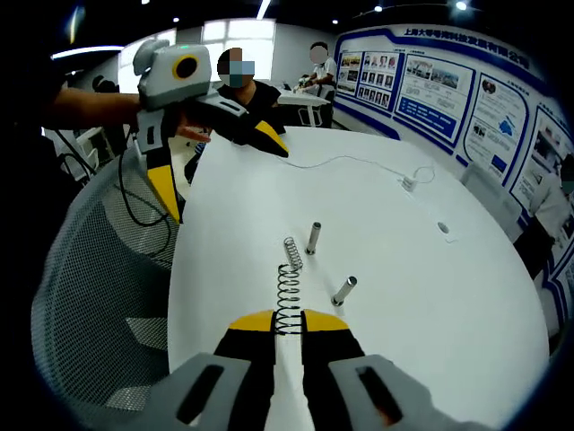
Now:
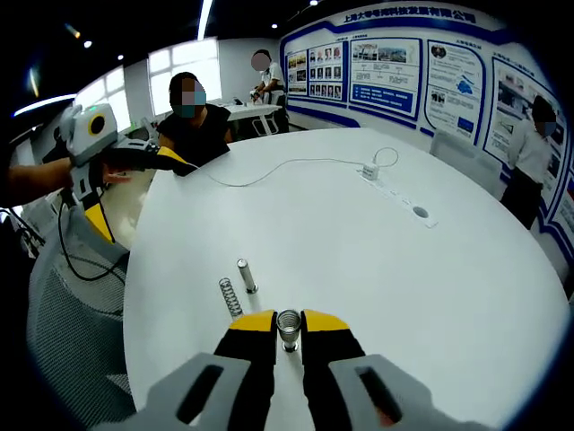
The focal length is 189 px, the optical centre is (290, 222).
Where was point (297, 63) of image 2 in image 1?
[350, 62]
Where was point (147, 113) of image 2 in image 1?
hidden
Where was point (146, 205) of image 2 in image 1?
[201, 164]
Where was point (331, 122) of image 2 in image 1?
[372, 128]
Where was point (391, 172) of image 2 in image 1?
[425, 189]
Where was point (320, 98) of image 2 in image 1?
[367, 102]
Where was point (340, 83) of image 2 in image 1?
[389, 92]
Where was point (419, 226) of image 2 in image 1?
[440, 240]
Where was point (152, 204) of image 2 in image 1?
[208, 164]
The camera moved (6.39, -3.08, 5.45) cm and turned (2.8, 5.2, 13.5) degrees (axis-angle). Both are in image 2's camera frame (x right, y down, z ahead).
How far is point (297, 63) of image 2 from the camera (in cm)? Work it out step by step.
Match in image 1: (350, 62)
Lens distortion: too large to triangulate
Depth by eye ≈ 294.0 cm
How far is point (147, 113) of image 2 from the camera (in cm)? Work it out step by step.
Match in image 1: hidden, so can't triangulate
Depth by eye ≈ 283.4 cm
